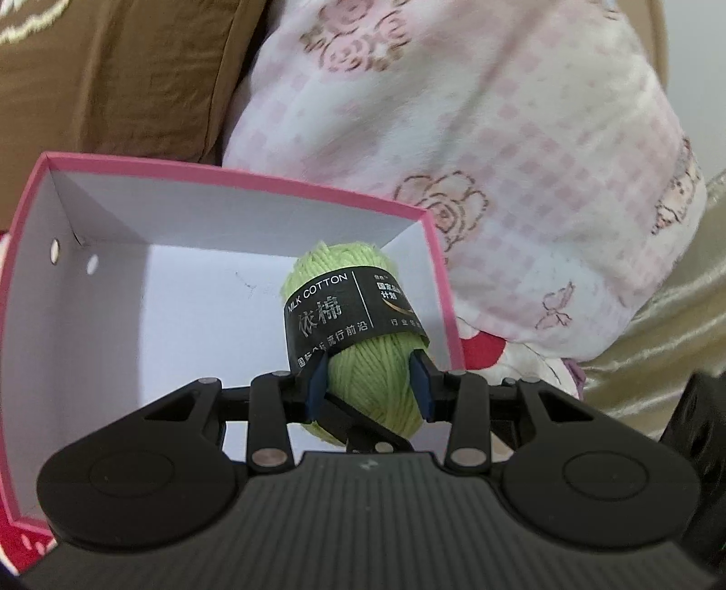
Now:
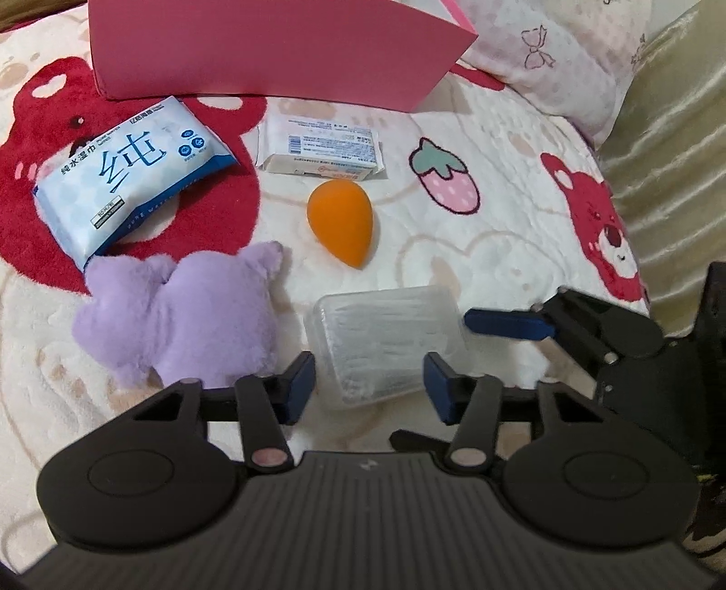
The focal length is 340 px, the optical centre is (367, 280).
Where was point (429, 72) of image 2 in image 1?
hidden
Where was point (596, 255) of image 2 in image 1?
hidden
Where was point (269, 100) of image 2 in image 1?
hidden
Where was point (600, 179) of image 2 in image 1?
hidden
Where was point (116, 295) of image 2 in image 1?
out of view
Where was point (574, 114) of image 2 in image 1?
[572, 357]
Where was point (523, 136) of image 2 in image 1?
hidden
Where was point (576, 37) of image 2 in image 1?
[605, 284]
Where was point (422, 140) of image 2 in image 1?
hidden
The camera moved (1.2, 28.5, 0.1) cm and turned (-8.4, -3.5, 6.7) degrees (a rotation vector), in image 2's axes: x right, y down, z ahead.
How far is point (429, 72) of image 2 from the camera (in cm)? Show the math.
In image 1: hidden, so can't triangulate
Depth by eye ≈ 24.4 cm
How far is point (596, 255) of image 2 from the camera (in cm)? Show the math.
In image 1: hidden, so can't triangulate
Depth by eye ≈ 34.8 cm
